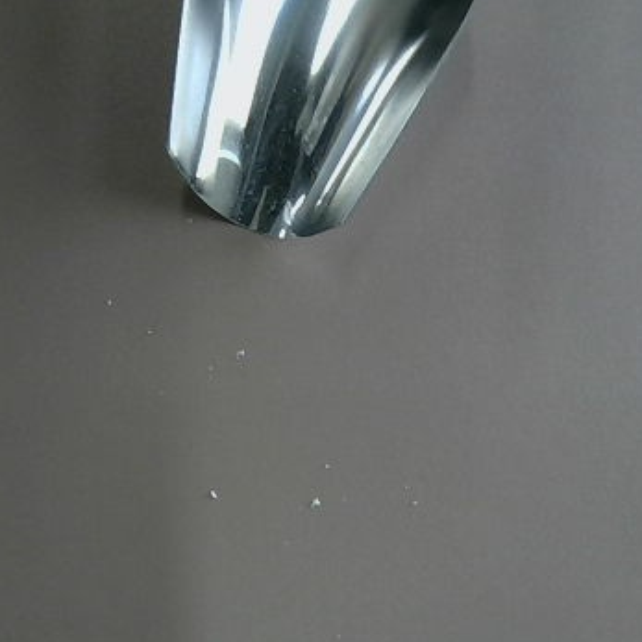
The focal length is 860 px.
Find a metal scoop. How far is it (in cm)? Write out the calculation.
Pixel: (313, 39)
Edges: (178, 66), (423, 93)
Apparent size = sqrt((423 - 178)^2 + (93 - 66)^2) = 246 px
Actual size: about 8.4 cm
Depth = focal length * actual size / apparent size = 860 * 8.4 / 246 = 29.4 cm
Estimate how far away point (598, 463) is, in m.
0.331
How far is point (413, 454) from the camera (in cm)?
32.9
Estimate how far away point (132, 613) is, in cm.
32.9
